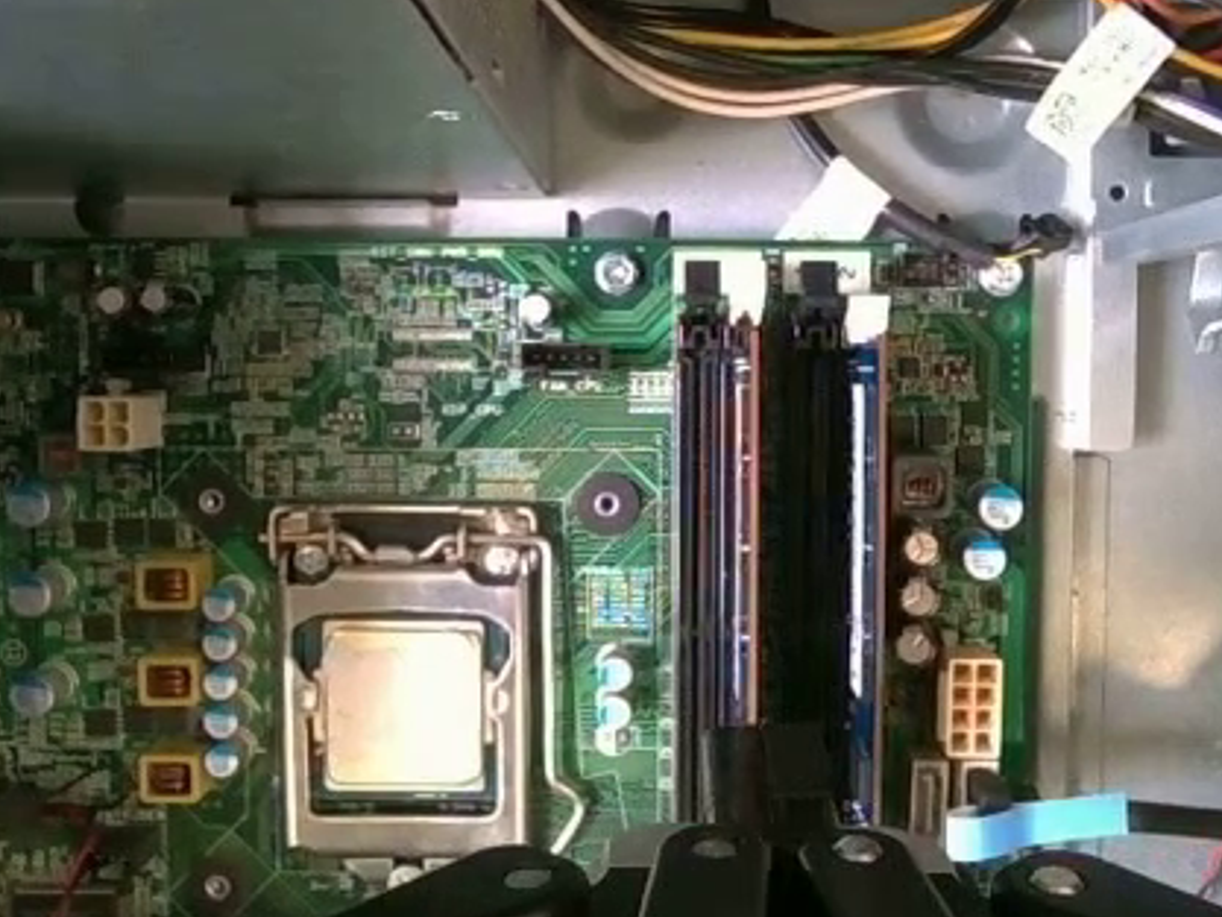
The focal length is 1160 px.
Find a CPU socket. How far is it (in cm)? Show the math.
Pixel: (417, 604)
Edges: (411, 505), (411, 859)
Span in the image = 859 - 505 = 354 px
Physical span: about 6.7 cm
Distance from the camera = focal length * physical span / span in the image = 1160 * 6.7 / 354 = 22.0 cm
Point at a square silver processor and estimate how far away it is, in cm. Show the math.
Pixel: (405, 681)
Edges: (401, 619), (401, 792)
Span in the image = 792 - 619 = 173 px
Physical span: about 3.3 cm
Distance from the camera = focal length * physical span / span in the image = 1160 * 3.3 / 173 = 22.1 cm
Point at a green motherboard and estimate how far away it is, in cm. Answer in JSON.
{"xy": [124, 461], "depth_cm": 21.9}
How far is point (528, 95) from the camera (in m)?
0.189
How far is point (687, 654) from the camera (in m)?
0.216
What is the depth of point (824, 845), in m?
0.122
